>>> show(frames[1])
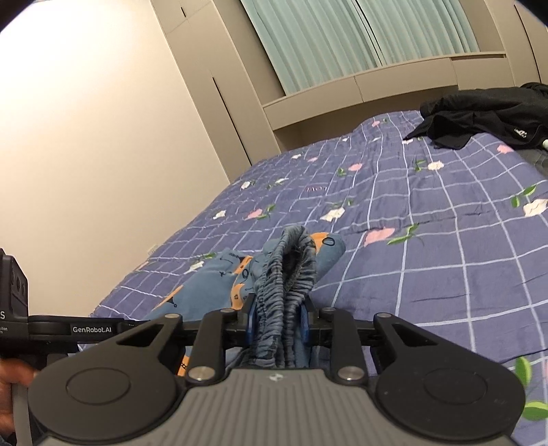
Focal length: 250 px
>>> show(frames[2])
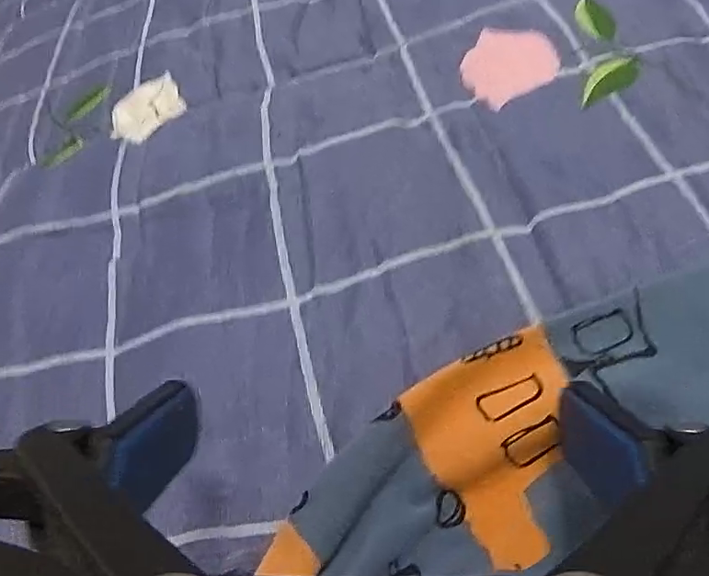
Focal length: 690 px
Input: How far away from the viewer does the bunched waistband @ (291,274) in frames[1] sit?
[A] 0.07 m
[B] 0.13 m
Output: B
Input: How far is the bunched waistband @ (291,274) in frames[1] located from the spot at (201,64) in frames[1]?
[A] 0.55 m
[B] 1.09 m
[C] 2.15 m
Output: C
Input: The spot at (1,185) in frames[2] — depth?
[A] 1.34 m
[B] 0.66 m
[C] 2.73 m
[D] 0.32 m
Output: D
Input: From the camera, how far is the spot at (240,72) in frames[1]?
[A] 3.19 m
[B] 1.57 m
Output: B
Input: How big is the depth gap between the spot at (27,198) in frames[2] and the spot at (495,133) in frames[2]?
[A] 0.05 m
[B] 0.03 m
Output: A
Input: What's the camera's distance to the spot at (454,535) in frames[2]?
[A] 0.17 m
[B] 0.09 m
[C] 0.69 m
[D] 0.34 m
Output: A
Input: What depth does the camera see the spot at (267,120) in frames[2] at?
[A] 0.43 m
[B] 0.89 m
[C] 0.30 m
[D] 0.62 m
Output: C
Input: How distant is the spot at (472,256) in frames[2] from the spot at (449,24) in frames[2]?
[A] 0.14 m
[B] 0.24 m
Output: A
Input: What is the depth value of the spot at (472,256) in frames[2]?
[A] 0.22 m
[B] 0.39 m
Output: A
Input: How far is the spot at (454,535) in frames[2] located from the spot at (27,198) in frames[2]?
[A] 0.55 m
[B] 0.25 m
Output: B
